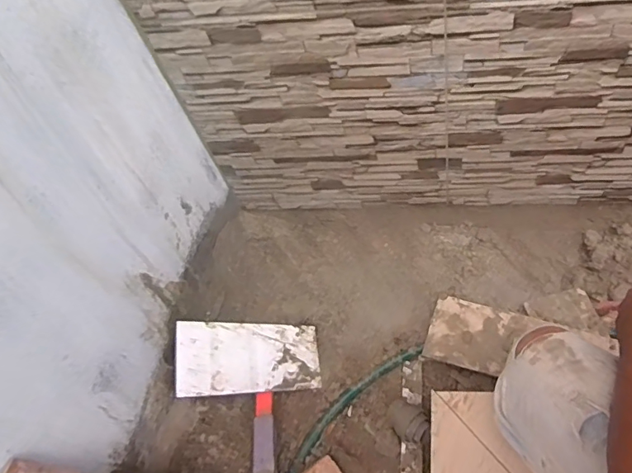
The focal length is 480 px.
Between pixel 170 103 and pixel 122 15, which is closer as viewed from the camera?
pixel 122 15

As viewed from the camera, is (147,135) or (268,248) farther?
(268,248)

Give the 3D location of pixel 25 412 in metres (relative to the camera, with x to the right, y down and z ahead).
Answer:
(-0.270, 0.167, 0.525)

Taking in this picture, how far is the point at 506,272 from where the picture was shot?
883mm

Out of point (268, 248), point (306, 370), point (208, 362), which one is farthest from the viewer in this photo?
point (268, 248)

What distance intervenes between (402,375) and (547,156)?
447 mm

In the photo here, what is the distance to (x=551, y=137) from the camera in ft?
2.252

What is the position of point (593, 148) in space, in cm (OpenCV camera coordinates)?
(44.1, -13.9, 69.1)

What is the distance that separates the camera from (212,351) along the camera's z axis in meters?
0.777

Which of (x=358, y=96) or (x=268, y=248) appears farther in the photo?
(x=268, y=248)

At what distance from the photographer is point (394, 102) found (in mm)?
691

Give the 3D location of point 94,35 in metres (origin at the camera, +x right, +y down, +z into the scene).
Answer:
(-0.250, -0.236, 0.609)

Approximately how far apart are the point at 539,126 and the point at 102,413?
2.278 ft

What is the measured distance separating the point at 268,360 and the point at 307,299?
0.555 feet

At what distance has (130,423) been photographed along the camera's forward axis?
26.45 inches

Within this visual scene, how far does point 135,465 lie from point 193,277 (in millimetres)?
270

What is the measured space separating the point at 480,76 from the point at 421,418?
20.42 inches

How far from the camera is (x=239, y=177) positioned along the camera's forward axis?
886 millimetres

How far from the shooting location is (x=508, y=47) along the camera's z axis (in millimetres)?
583

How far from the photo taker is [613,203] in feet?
2.562

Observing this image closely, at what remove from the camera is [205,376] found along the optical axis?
75.0cm

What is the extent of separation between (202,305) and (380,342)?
0.310m

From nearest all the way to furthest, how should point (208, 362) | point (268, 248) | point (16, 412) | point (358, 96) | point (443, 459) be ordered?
point (16, 412)
point (443, 459)
point (358, 96)
point (208, 362)
point (268, 248)
